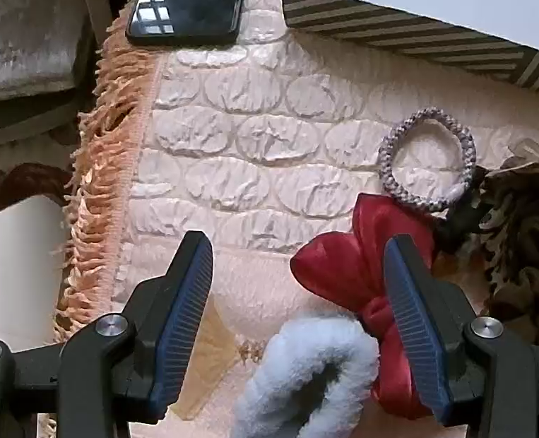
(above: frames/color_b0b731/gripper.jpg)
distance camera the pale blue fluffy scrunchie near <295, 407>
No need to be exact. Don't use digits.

sixteen centimetres

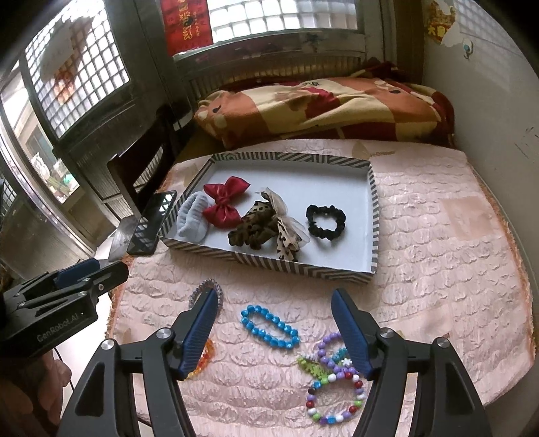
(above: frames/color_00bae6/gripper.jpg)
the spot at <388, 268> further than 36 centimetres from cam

no

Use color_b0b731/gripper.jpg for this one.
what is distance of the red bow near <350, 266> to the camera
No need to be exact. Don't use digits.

eighteen centimetres

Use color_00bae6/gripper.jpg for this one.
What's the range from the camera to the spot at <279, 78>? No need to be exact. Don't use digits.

fifty-four centimetres

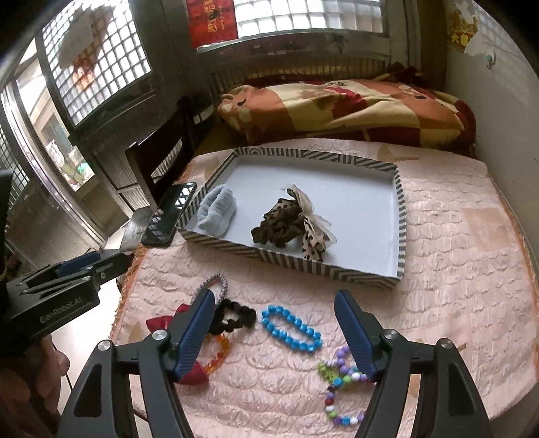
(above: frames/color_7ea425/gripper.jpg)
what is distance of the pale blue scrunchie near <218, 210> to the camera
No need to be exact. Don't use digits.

thirty centimetres

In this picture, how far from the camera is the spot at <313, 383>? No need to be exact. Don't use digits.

eighteen centimetres

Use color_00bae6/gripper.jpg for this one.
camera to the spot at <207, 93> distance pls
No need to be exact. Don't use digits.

fifty-eight centimetres

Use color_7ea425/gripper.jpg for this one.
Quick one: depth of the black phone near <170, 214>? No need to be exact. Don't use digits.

thirty-seven centimetres

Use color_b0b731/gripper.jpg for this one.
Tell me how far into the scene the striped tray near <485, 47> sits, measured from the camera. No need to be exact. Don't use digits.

twenty-one centimetres

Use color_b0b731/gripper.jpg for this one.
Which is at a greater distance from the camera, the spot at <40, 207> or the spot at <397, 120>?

the spot at <40, 207>

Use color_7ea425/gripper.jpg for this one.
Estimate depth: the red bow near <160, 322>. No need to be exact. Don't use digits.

twenty-two centimetres

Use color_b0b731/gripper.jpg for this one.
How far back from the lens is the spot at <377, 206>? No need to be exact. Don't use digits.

twenty centimetres

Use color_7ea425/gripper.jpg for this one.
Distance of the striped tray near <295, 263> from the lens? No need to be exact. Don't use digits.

twenty-four centimetres

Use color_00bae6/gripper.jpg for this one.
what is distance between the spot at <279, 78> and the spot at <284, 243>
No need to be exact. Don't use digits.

sixty centimetres

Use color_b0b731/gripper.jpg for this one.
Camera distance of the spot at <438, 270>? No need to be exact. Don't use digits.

twenty centimetres

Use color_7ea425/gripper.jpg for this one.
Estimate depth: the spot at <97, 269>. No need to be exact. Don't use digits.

eleven centimetres

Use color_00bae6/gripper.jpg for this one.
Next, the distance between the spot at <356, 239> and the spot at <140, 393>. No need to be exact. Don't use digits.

thirty-nine centimetres

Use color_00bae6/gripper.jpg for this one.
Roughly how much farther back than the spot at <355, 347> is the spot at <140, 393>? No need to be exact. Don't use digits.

eleven centimetres

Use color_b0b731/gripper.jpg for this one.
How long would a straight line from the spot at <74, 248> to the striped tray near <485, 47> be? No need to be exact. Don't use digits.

twenty-five centimetres

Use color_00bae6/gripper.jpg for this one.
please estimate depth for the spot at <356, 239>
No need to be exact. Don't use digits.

twenty-eight centimetres

